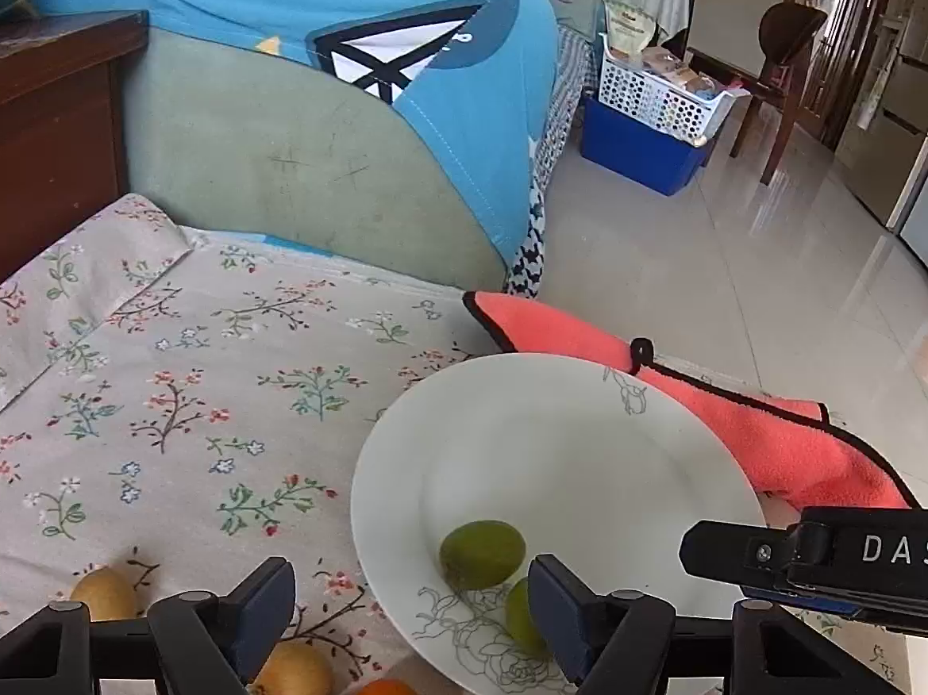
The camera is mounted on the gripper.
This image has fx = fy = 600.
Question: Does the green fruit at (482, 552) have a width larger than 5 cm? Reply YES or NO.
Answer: NO

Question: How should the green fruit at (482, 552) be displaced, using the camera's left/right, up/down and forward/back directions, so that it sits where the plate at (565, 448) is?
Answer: right by 5.2 cm, up by 3.8 cm, forward by 7.3 cm

